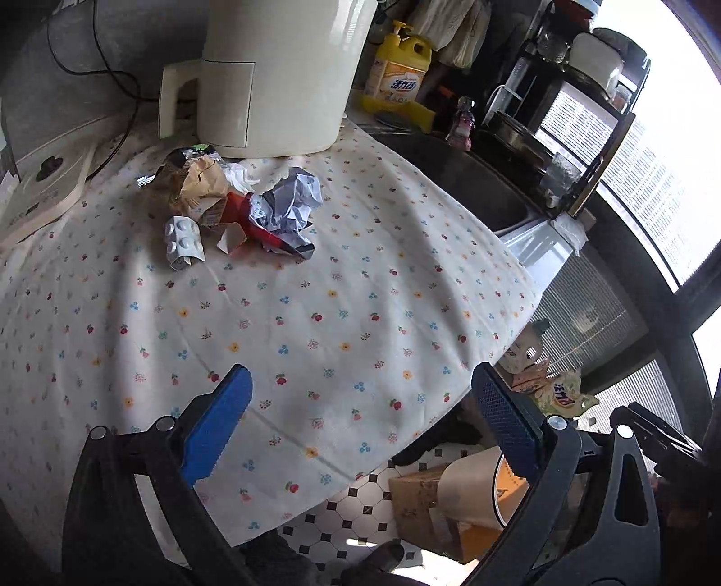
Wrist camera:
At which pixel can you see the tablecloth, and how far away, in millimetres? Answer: [342, 316], 215 mm
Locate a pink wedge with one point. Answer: There isn't a pink wedge in this view.
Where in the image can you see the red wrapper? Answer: [251, 225]
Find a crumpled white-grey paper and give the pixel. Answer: [289, 205]
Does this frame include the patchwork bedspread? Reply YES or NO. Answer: NO
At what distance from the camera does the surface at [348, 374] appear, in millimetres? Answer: approx. 185 mm
